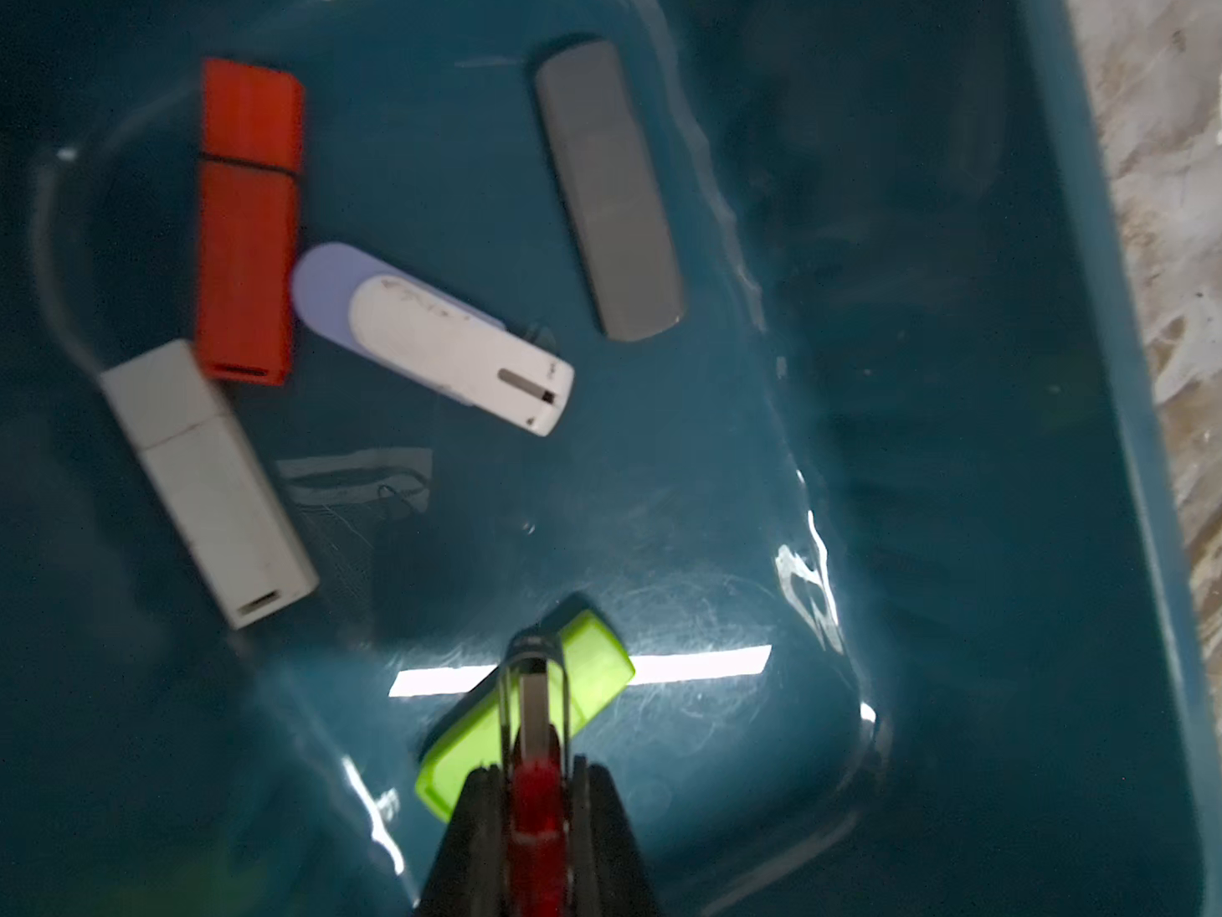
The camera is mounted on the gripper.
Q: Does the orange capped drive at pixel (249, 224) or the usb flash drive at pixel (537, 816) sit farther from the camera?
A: The orange capped drive.
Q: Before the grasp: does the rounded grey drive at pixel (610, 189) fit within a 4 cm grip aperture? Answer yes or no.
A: Yes.
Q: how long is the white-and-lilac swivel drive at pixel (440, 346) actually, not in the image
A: About 6.1 cm.
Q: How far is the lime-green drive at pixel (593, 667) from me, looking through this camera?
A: About 13.4 cm.
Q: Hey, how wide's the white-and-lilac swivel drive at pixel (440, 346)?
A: About 1.8 cm.
